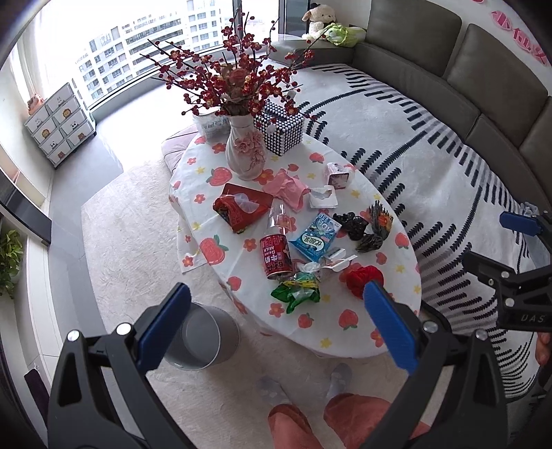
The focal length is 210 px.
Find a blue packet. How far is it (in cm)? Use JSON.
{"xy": [316, 239], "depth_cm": 49.5}
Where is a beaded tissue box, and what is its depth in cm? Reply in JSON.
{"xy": [281, 129], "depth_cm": 58.7}
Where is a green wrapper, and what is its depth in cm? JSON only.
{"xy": [296, 292], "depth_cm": 41.9}
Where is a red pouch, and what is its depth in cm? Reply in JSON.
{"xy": [241, 205], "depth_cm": 51.8}
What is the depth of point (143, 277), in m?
0.867
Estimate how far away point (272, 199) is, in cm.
54.5
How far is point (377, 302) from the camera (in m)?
0.097
